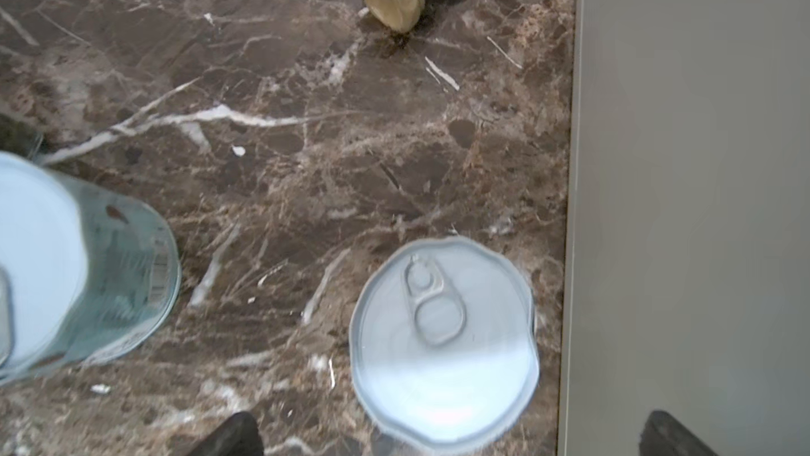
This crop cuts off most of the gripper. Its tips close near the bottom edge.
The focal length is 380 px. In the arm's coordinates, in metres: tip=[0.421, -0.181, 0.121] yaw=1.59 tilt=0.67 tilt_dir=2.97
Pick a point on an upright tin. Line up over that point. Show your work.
Upright tin: pixel (442, 344)
Going straight down, the gripper lands at: (423, 392)
Error right in the image ≈ 0.007 m
Error up in the image ≈ 0.016 m
Image right, in the arm's axes = (cos(yaw), sin(yaw)) = (cos(1.59), sin(1.59)) = (-0.019, 1.000)
Image up, in the arm's axes = (-sin(yaw), cos(yaw)) = (-1.000, -0.019)
Move = error right * image right + error up * image up = 0.007 * (-0.019, 1.000) + 0.016 * (-1.000, -0.019) = (-0.016, 0.007) m
Goal = tip + move = (0.421, -0.181) + (-0.016, 0.007) = (0.405, -0.174) m
Distance to move = sqrt((-0.016)^2 + 0.007^2) = 0.017 m
Lined up already (within 0.02 m)? 0.017 < 0.02, so yes
